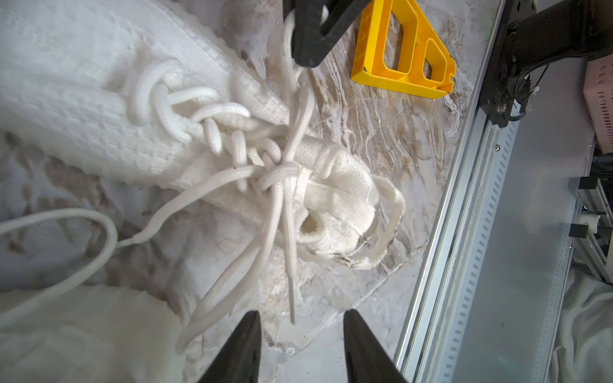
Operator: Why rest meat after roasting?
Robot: Resting helps the meat keep more of its juices when it is cut.
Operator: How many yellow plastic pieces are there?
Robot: There is one yellow plastic piece.
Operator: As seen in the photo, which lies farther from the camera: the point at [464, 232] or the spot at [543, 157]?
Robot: The spot at [543, 157].
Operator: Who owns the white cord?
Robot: The photo can't tell me who owns the white cord.
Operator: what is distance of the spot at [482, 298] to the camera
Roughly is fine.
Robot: 33 centimeters.
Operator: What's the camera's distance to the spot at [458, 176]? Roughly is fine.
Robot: 28 centimeters.
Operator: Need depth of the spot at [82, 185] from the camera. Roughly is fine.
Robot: 11 centimeters.
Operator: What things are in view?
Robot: White cord, white fabric, a yellow plastic piece, black gripper parts, a metal frame
